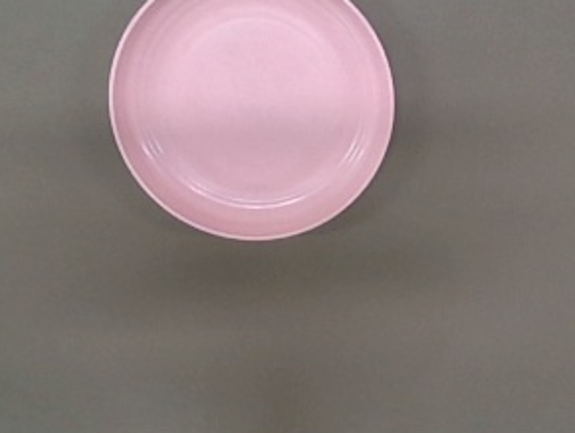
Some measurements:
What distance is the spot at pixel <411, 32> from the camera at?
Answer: It's roughly 54 centimeters from the lens.
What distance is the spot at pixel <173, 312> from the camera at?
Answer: Approximately 62 centimeters.
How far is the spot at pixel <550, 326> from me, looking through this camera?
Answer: The spot at pixel <550, 326> sits about 62 centimeters away.
